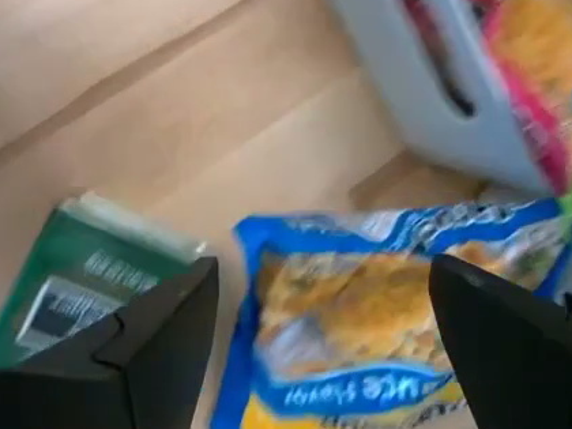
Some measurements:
If a robot told to pick up whichever of the small green packet at (101, 258) or the blue-and-yellow snack packet at (338, 373) is on the left grabbed the wrong one, which did it grab?
[A] the blue-and-yellow snack packet
[B] the small green packet
=> A
If the gripper sweeps from the far left of the camera view to the far right, does it pass the small green packet at (101, 258) before or after passing its current position?
[A] before
[B] after
=> A
Sweeping upward from the bottom border of the picture, would the blue-and-yellow snack packet at (338, 373) be reached after the small green packet at (101, 258)?
[A] yes
[B] no
=> B
